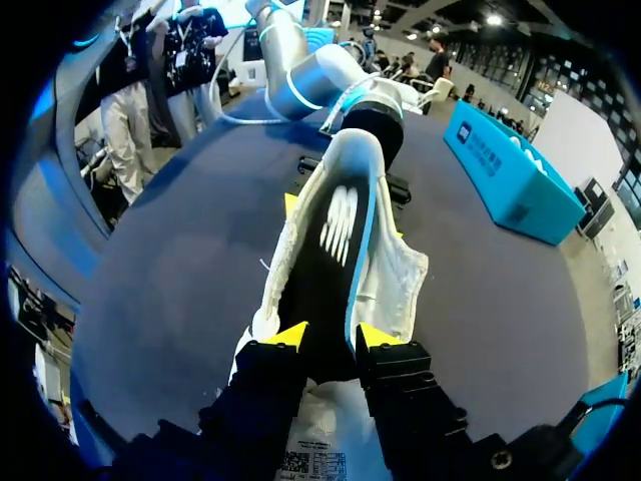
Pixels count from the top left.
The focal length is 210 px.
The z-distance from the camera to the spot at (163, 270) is 7.1 in.
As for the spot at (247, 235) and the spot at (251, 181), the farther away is the spot at (251, 181).
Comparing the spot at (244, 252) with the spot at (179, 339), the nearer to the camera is the spot at (179, 339).
